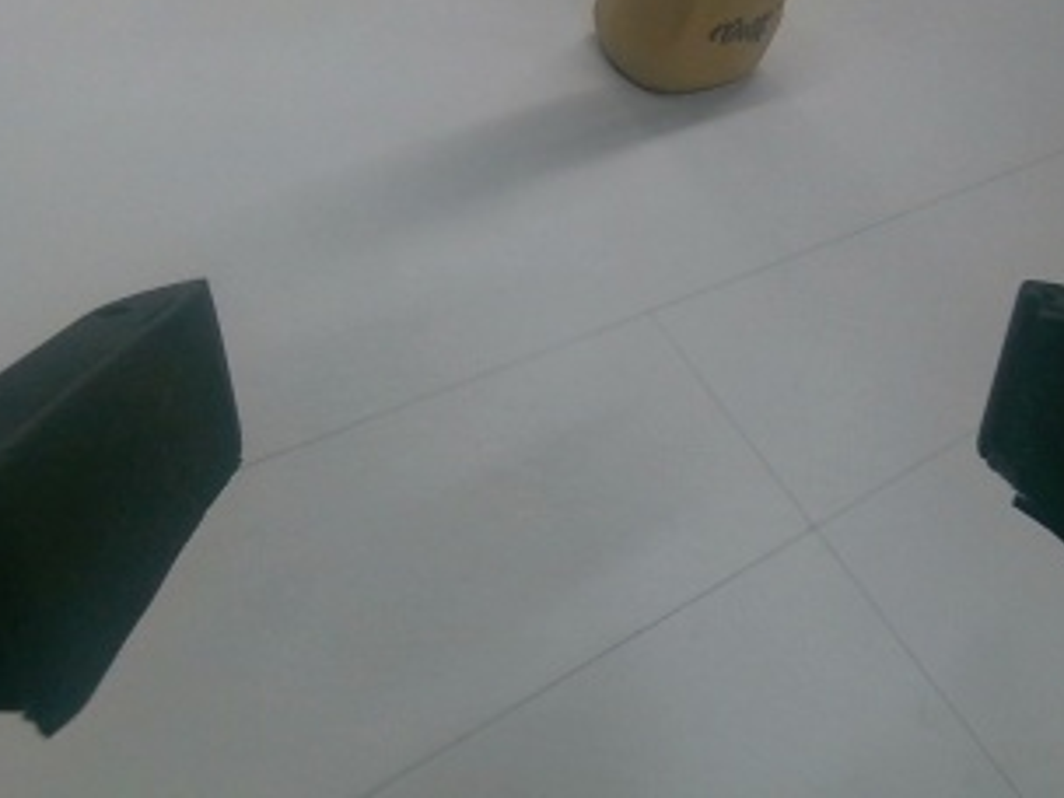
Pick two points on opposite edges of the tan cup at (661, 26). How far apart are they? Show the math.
Real size: about 8.1 cm
Opposite edges: (596, 26), (778, 26)
Size in pixels = 778 - 596 = 182 px
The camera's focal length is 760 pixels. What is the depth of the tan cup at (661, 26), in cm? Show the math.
Depth = focal length * real size / size in pixels = 760 * 8.1 / 182 = 33.8 cm
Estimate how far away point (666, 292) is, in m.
0.281
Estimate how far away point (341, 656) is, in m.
0.192
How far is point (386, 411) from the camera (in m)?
0.234
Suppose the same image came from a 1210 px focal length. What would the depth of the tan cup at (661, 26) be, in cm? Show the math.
Depth = focal length * real size / size in pixels = 1210 * 8.1 / 182 = 53.9 cm
